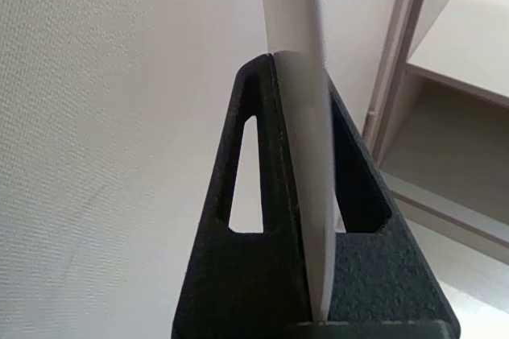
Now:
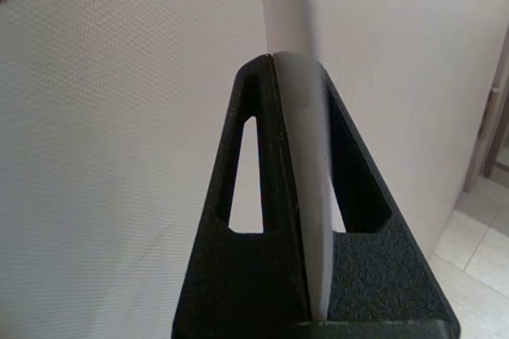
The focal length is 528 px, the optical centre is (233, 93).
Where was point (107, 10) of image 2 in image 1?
out of view
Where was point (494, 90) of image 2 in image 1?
[371, 113]
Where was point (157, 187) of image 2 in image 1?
[60, 128]
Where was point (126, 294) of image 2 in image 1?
[23, 235]
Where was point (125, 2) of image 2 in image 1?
out of view
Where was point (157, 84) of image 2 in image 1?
[66, 25]
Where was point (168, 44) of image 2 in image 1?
out of view
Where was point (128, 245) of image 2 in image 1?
[29, 183]
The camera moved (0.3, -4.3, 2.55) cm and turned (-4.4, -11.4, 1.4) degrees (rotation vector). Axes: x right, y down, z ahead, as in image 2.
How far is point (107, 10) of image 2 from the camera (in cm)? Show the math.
In image 1: out of view, so can't triangulate
Depth by eye ~ 17.9 cm
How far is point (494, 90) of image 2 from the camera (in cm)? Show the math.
In image 1: (371, 113)
Lens distortion: small
Corrected for the turn = (371, 113) rotated by (4.4, 11.4, -1.4) degrees = (491, 67)
Parallax in y = 67 - 90 = -23 px
Pixels from centre = 67 - 93 = -26 px
Depth = (focal length * move down - pixels from centre * move ahead) / parallax = (528 * (-4.3) - (-26) * 2.55) / (-23) = (-2270.4 - (-66.3)) / (-23) = -2204.1 / (-23) = 95.8 cm
